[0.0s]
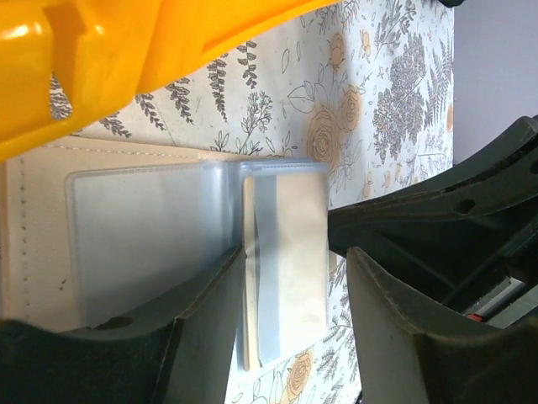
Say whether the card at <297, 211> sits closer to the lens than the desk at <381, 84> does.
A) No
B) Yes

B

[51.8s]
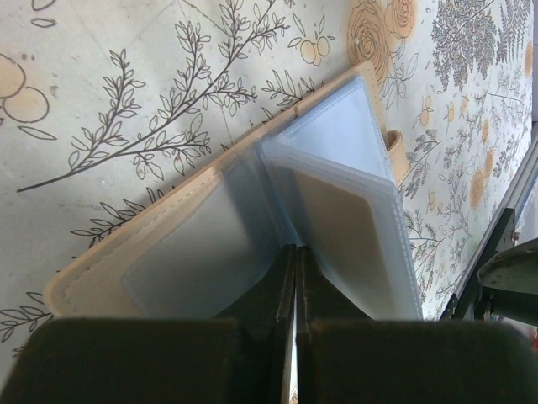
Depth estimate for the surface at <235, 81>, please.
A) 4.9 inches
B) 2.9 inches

A

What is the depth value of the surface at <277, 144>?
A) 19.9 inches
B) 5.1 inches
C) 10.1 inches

B

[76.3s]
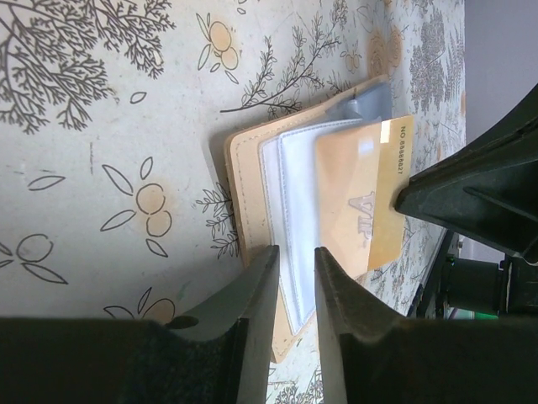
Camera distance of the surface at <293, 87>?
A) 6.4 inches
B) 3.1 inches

A

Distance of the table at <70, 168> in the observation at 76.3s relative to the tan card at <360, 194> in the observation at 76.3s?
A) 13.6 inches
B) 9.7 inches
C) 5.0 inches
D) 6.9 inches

C

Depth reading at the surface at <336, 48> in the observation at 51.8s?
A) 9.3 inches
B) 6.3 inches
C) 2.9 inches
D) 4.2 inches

B

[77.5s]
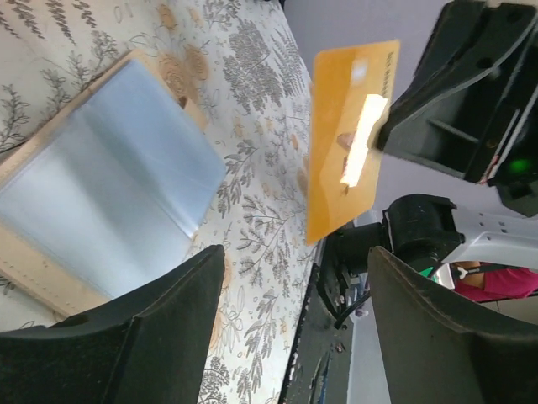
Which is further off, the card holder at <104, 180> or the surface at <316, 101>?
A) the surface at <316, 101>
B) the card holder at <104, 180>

B

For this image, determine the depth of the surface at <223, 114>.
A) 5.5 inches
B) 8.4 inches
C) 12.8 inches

C

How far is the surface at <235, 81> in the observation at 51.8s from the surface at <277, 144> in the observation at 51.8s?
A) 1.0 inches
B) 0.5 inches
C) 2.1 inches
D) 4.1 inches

A

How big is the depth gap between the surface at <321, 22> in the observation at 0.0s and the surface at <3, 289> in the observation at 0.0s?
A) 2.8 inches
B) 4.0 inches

B

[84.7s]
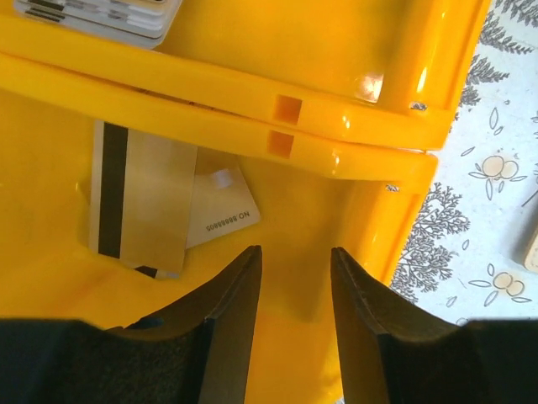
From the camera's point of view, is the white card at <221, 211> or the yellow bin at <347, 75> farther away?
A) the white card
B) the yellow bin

A

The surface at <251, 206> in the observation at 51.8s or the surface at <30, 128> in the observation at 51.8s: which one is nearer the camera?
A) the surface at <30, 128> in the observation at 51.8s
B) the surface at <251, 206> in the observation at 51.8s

A

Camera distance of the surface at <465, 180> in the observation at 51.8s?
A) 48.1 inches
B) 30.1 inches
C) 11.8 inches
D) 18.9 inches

C

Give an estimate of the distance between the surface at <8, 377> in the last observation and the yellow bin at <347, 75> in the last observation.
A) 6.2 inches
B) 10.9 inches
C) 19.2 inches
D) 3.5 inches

A

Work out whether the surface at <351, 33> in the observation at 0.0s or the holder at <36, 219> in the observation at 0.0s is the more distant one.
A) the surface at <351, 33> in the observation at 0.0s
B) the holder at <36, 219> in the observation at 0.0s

A

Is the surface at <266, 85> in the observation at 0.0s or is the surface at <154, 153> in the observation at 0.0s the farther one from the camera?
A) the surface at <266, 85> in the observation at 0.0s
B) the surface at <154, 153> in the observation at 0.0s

A

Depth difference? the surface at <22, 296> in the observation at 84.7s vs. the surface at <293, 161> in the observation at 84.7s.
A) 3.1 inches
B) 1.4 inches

A

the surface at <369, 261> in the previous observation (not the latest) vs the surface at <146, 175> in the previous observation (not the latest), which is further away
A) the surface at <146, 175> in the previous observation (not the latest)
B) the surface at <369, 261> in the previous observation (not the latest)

A

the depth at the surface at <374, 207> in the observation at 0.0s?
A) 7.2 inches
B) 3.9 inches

A

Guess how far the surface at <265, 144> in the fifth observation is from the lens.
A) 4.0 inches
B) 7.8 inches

A

